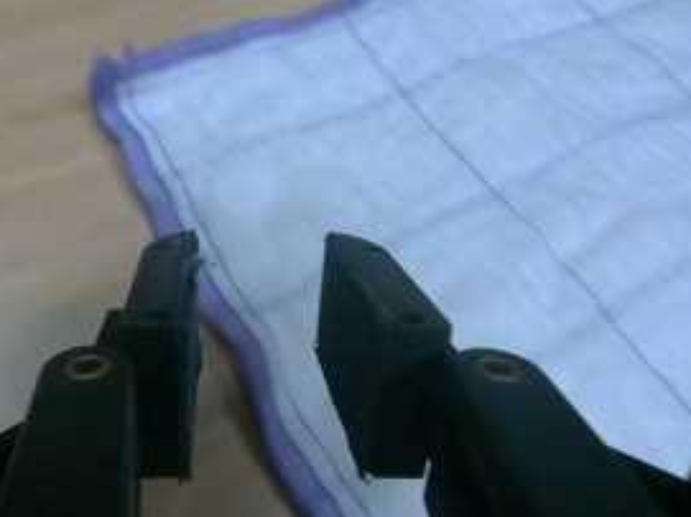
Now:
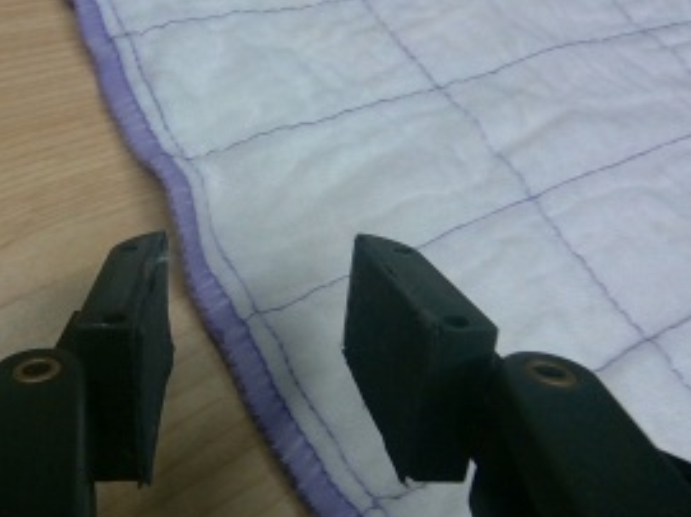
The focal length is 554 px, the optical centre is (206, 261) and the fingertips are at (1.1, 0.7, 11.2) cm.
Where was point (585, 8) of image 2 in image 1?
[633, 80]
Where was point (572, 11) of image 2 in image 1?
[620, 85]
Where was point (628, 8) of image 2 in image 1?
[677, 74]
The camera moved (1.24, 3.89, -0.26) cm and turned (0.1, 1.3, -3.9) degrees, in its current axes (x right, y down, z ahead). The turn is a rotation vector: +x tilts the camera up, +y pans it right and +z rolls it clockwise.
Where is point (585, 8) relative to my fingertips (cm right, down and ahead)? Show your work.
Same point in image 1: (633, 80)
Lens distortion: small
Without the rotation = (633, 80) rotated by (-0.1, -1.3, 3.9) degrees = (624, 113)
Shift in y = 113 − 8 = 105 px
Pixels from centre = 113 − 261 = -148 px
Depth = (focal length × move down − pixels from centre × move ahead) / shift = (554 × 3.89 − (-148) × (-0.26)) / 105 = (2155.06 − 38.48) / 105 = 2116.58 / 105 = 20.2 cm
Right of the camera ≈ 14.0 cm
Down from the camera ≈ -9.3 cm
From the fingertips = (right, down, depth) − fingertips = (14.0, -9.3, 20.2) − (1.1, 0.7, 11.2) = (12.9, -10.0, 9.0) cm
Is that point where the fingertips would close? no
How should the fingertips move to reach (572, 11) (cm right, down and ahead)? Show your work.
Same point in image 1: (620, 85)
Lens distortion: small
Without the rotation = (620, 85) rotated by (-0.1, -1.3, 3.9) degrees = (611, 117)
Shift in y = 117 − 11 = 106 px
Pixels from centre = 117 − 261 = -144 px
Depth = (focal length × move down − pixels from centre × move ahead) / shift = (554 × 3.89 − (-144) × (-0.26)) / 106 = (2155.06 − 37.44) / 106 = 2117.62 / 106 = 20.0 cm
Right of the camera ≈ 13.4 cm
Down from the camera ≈ -9.2 cm
From the fingertips = (right, down, depth) − fingertips = (13.4, -9.2, 20.0) − (1.1, 0.7, 11.2) = (12.3, -9.9, 8.8) cm
Is that point where the fingertips would close? no
